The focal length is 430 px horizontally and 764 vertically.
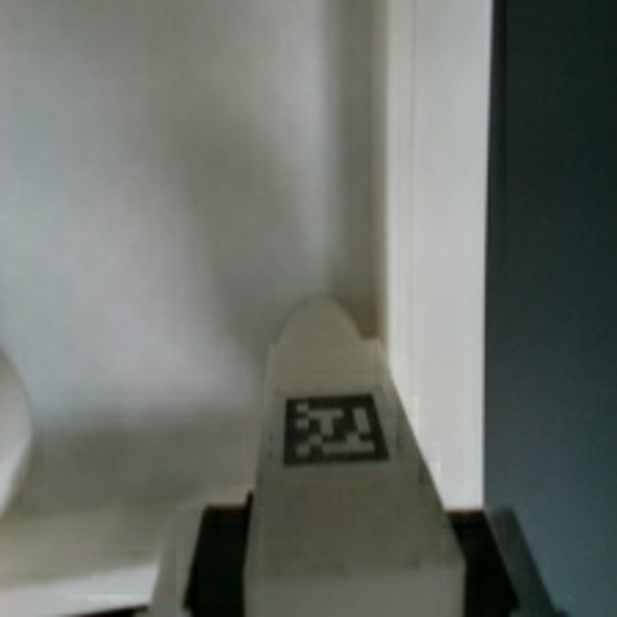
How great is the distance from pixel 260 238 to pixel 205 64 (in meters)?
0.035

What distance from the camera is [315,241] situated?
143 mm

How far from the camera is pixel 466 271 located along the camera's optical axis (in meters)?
0.121

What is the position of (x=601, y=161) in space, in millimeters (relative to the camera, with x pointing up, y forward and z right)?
(27, 148, 98)

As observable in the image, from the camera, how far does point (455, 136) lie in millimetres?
117

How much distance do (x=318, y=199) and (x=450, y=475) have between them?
0.206ft

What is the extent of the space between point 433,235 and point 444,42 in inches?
1.12

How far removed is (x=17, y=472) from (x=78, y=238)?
0.048m

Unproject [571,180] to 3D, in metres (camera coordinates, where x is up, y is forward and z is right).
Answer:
(0.024, 0.148, 0.088)

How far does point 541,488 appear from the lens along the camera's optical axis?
0.527ft

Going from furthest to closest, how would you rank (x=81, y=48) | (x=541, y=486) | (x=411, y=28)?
(x=541, y=486)
(x=81, y=48)
(x=411, y=28)

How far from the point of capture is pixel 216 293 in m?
0.144

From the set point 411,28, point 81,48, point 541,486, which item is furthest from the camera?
point 541,486

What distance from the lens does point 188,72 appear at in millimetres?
136

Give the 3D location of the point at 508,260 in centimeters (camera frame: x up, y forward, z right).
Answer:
(0.8, 15.0, 6.7)

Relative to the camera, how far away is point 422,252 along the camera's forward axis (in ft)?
0.394

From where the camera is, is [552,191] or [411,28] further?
[552,191]

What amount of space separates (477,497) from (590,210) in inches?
2.81

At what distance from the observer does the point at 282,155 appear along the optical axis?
14.0 cm

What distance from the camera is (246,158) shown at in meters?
0.140

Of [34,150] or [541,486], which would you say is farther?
[541,486]

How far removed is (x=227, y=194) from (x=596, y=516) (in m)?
0.150

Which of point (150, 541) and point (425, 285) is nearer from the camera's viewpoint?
point (425, 285)
